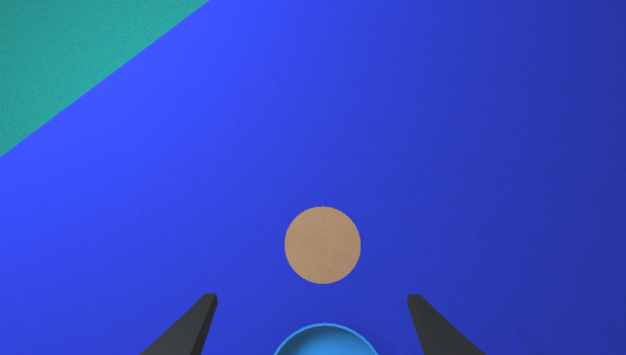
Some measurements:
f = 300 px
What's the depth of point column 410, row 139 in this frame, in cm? roughly 43.7 cm
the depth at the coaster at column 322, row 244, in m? roughly 0.398 m
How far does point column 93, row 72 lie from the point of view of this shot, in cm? roughly 133.6 cm
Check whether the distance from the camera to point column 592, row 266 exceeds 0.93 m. no
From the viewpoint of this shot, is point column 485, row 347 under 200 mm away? no
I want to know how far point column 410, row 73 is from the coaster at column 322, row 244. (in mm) roughly 286 mm
